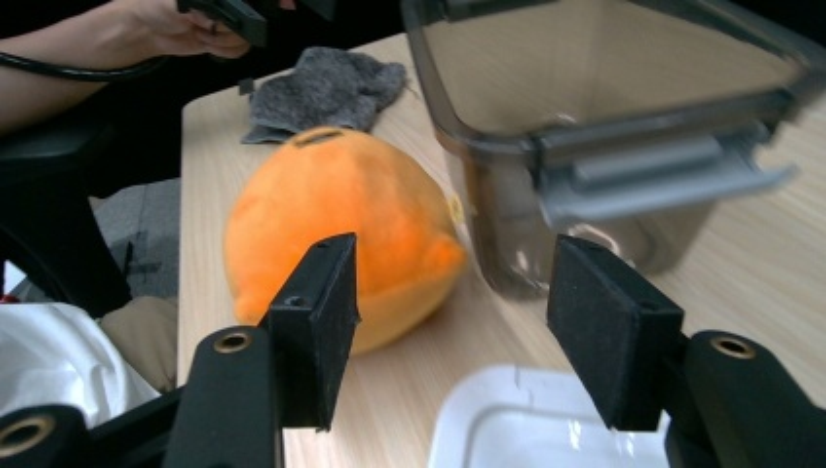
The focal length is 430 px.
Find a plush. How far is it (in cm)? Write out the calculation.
Location: (339, 184)
Opposite edges: (235, 208), (460, 272)
Span in pixels = √((460 - 235)² + (272 - 208)²) = 234 px
Physical span ≈ 12.1 cm
Distance from the camera = focal length · physical span / span in pixels = 430 · 12.1 / 234 = 22.2 cm
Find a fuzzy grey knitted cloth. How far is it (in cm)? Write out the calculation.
Location: (339, 86)
Opposite edges: (252, 100), (405, 79)
Span in pixels = √((405 - 252)² + (100 - 79)²) = 154 px
Physical span ≈ 16.7 cm
Distance from the camera = focal length · physical span / span in pixels = 430 · 16.7 / 154 = 46.6 cm
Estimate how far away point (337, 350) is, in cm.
8.5
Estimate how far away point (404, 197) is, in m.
0.217
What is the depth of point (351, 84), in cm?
44.1
